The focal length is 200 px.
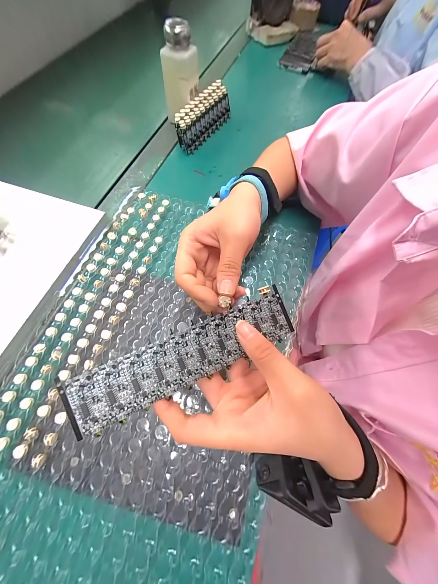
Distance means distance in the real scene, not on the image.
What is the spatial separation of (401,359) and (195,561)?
0.808 ft

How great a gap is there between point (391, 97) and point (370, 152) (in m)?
0.049

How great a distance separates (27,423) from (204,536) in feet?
0.647

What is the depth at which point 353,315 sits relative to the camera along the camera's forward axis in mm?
215

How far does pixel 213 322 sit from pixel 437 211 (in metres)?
0.155

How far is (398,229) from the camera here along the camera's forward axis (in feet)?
0.546

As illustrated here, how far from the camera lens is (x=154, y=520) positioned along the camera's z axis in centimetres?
18.1

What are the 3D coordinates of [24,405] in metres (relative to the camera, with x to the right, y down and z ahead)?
(-0.199, 0.117, 0.206)

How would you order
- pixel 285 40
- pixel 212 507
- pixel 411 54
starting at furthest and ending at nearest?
pixel 285 40 > pixel 411 54 > pixel 212 507

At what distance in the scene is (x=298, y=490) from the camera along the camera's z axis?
0.491 feet

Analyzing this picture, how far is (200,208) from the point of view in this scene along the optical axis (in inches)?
12.52

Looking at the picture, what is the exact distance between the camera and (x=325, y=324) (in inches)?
9.58

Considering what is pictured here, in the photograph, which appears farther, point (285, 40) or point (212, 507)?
point (285, 40)

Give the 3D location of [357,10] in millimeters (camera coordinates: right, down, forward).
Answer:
(362, -737, 526)

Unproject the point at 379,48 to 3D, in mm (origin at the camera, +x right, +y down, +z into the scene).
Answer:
(366, -555, 458)

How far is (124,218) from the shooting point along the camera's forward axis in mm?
300

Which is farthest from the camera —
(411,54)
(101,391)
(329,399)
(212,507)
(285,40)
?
(285,40)

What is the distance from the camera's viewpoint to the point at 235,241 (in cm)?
16.6

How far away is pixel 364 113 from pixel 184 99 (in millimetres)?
305

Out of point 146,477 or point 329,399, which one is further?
point 146,477

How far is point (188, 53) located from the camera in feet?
1.075

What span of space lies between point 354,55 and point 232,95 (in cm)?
36.2

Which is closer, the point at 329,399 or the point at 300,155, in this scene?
the point at 329,399
